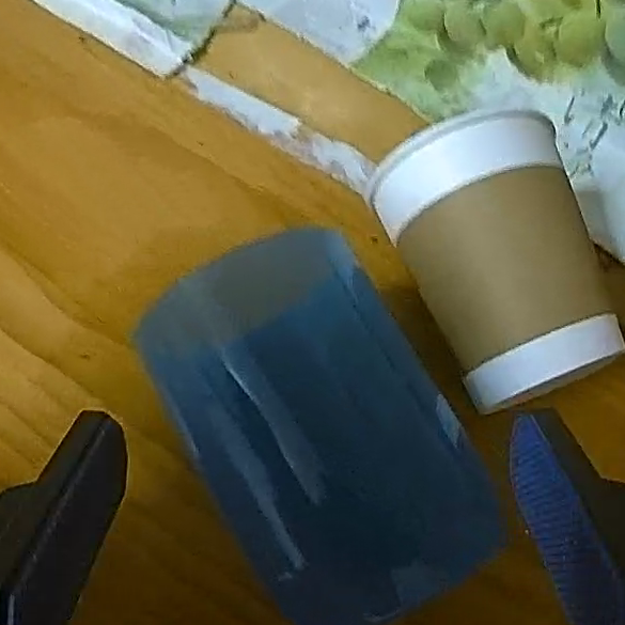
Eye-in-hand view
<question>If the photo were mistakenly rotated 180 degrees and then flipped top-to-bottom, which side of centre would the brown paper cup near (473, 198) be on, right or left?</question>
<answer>left</answer>
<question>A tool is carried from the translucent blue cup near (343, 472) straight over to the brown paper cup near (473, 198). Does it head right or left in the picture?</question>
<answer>right</answer>
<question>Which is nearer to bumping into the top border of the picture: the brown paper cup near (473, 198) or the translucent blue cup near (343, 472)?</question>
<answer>the brown paper cup</answer>
